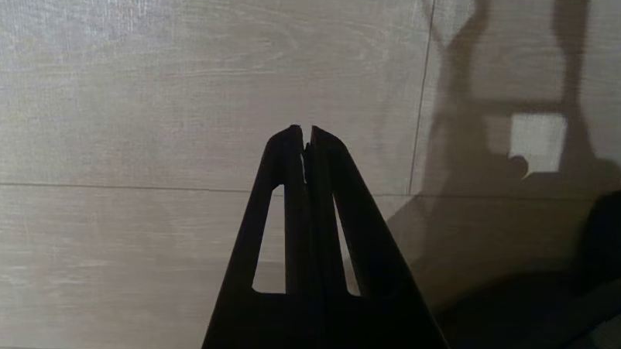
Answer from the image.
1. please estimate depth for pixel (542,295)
51.8cm, roughly.
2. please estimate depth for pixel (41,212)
47.2cm, roughly.
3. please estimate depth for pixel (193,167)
46.7cm, roughly.
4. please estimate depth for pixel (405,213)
50.2cm, roughly.
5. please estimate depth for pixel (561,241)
52.6cm, roughly.
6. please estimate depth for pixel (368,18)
43.2cm, roughly.
